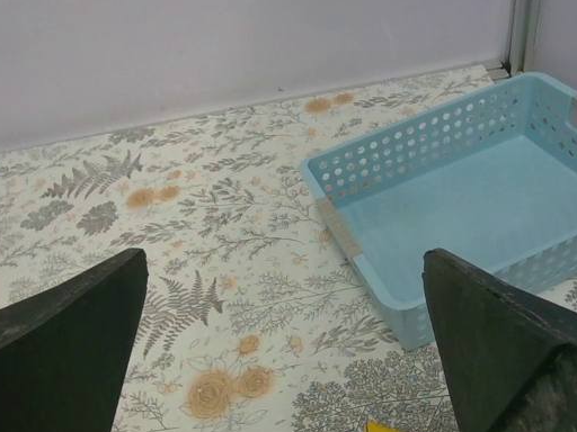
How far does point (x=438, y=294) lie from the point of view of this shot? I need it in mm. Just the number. 135
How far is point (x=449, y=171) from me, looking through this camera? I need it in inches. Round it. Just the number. 22
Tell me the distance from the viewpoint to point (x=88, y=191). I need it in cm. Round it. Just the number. 69
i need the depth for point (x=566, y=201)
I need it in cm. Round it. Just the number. 50
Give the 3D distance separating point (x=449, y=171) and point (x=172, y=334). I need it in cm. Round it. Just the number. 36
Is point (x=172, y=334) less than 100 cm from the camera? yes
